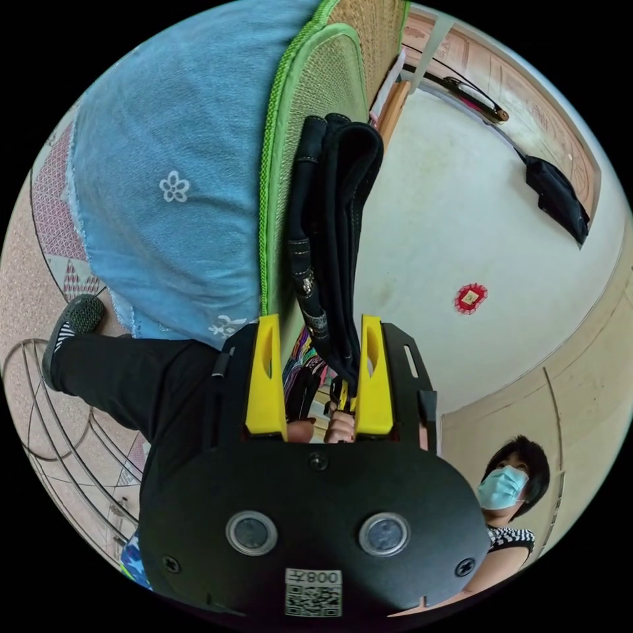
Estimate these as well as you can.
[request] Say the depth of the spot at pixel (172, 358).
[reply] 0.470 m
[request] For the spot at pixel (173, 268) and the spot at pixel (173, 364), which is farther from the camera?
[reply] The spot at pixel (173, 364)
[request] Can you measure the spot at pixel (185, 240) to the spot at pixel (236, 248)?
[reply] 0.095 m
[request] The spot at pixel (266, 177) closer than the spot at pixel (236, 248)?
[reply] Yes
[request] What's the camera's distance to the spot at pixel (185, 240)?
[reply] 0.250 m
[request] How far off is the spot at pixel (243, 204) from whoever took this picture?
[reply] 0.230 m
